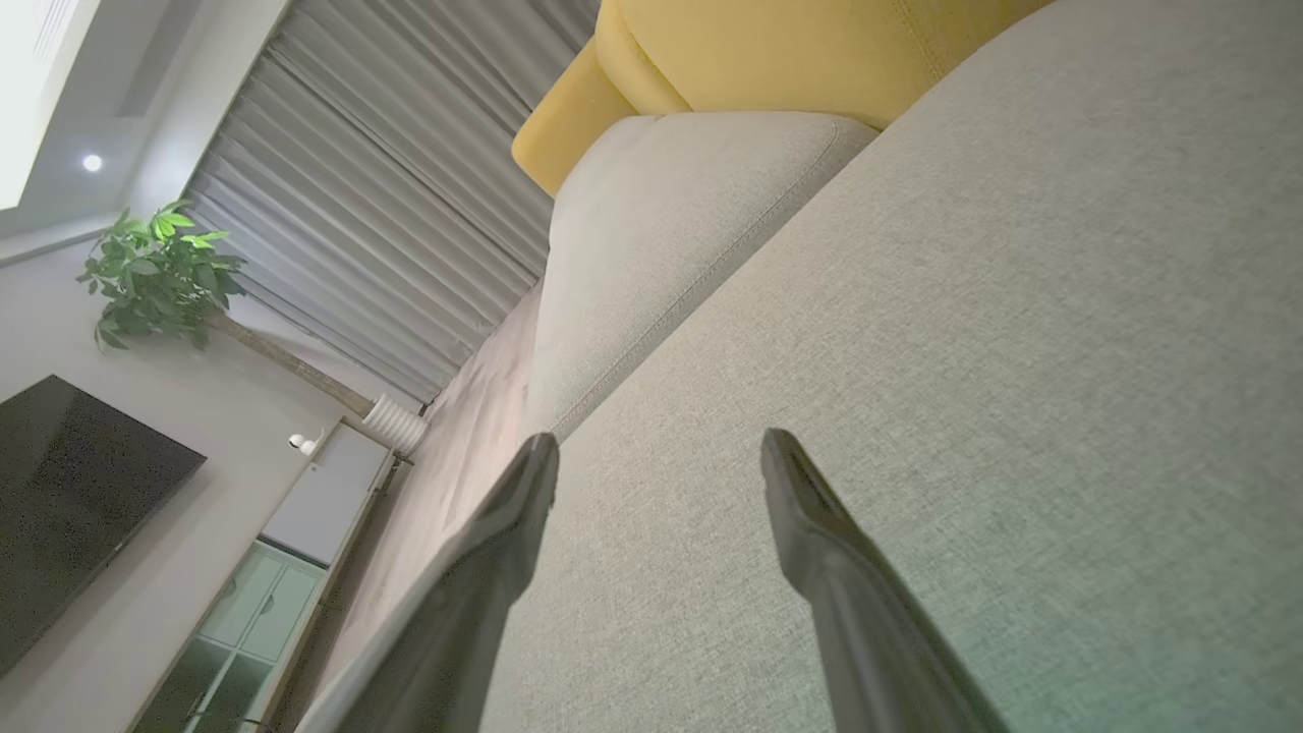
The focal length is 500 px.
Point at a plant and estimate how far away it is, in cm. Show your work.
Position in the image: (162, 276)
Endpoints: (108, 345), (197, 234)
Size in the image = sqrt((197 - 108)**2 + (345 - 234)**2) = 142 px
Physical size ~ 71.7 cm
Depth = focal length * physical size / size in the image = 500 * 71.7 / 142 = 252.5 cm
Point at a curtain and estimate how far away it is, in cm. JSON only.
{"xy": [387, 204], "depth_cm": 330.6}
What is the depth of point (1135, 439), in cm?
13.0
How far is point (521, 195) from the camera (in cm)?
338.7
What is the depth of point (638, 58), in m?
1.403
